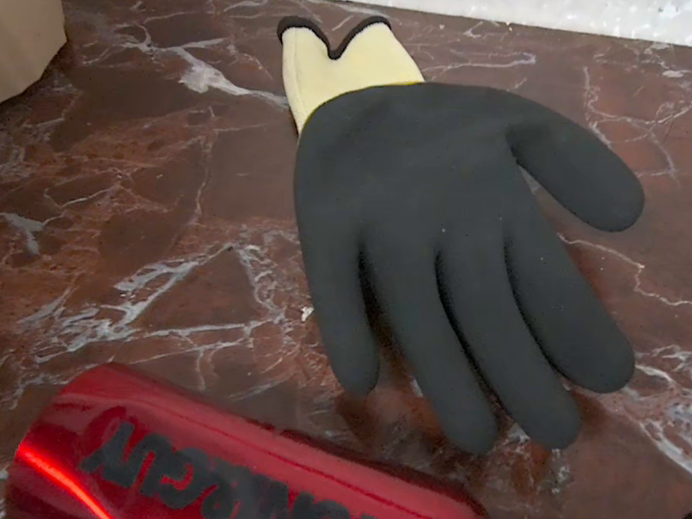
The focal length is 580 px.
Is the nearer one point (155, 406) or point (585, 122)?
point (155, 406)

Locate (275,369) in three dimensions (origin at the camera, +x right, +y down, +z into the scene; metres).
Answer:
(-0.023, 0.037, 0.210)

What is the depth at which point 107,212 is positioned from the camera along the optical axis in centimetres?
27.0

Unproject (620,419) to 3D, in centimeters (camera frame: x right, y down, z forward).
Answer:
(9.5, 5.2, 18.3)

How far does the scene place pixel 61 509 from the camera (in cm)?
14.0

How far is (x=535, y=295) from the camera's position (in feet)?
0.644

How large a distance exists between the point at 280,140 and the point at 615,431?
0.657 ft

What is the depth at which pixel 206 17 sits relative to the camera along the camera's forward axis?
0.385 metres

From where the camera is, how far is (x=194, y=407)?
0.151 meters

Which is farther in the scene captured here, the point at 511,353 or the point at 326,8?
the point at 326,8

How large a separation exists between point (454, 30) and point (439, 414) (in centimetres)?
26.4

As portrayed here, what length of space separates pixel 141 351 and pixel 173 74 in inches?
6.79

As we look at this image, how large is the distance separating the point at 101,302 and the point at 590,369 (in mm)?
179

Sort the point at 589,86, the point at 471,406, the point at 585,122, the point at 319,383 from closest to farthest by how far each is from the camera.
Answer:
the point at 471,406, the point at 319,383, the point at 585,122, the point at 589,86

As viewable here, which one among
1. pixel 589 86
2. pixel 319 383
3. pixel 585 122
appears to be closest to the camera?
pixel 319 383

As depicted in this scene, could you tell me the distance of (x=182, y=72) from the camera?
344mm

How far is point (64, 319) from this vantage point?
0.763 ft

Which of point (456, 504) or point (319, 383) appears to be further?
point (319, 383)

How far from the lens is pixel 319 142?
24.5 cm

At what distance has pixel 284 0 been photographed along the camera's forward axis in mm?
399

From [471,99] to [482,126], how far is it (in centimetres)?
2.8

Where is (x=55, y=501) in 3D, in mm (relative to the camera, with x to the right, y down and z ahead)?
(-64, 52, 141)
